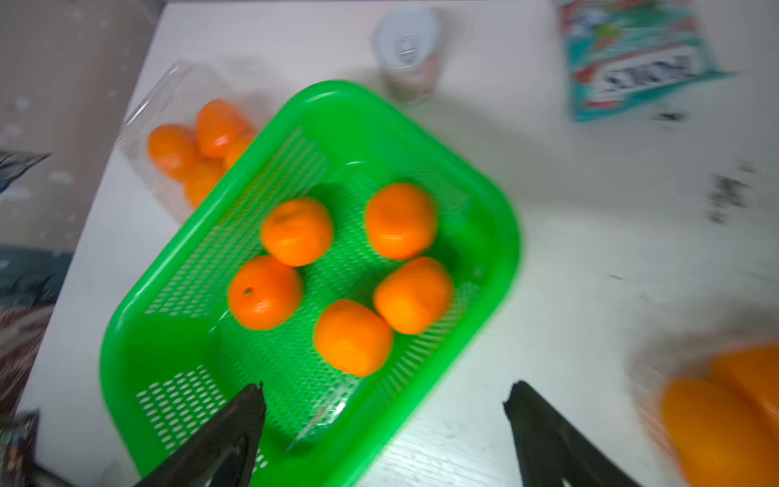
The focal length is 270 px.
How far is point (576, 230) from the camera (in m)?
0.292
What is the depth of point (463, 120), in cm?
34.0
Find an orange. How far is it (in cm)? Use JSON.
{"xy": [353, 335], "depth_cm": 24.8}
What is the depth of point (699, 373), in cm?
24.9
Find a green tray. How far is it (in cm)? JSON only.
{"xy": [339, 144], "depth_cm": 32.4}
